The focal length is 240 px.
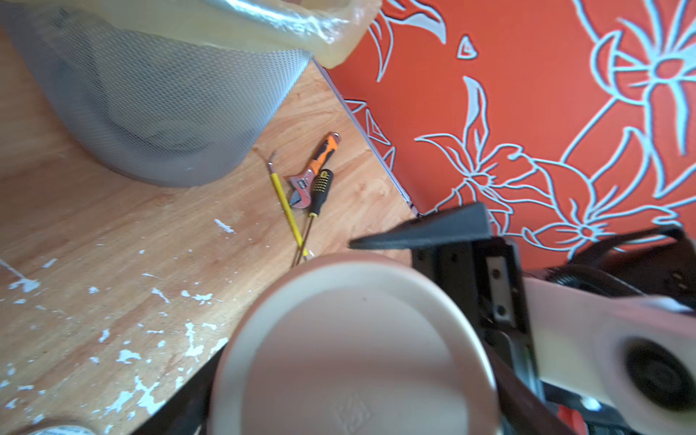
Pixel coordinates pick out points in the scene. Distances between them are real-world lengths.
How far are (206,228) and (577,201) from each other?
68.4 centimetres

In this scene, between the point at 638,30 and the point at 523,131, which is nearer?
the point at 638,30

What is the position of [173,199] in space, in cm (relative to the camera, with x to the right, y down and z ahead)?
(-23.4, -1.4, 31.9)

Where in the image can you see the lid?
(353, 350)

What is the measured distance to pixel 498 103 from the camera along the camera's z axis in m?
0.495

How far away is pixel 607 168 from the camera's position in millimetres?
449

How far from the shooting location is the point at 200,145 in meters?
0.285

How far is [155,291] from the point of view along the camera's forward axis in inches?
11.06

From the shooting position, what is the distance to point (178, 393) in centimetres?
6.7

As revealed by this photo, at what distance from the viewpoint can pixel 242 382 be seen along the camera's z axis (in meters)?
0.067

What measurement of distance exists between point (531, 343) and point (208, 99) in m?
0.290

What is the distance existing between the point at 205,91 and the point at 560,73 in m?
0.548

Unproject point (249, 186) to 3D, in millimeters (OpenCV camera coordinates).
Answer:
(-163, -36, 388)

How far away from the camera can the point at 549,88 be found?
0.440 metres

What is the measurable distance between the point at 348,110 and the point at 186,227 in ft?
1.631

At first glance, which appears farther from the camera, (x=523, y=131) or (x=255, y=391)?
(x=523, y=131)

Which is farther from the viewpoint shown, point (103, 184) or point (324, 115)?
point (324, 115)

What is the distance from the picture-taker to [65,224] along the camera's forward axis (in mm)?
254
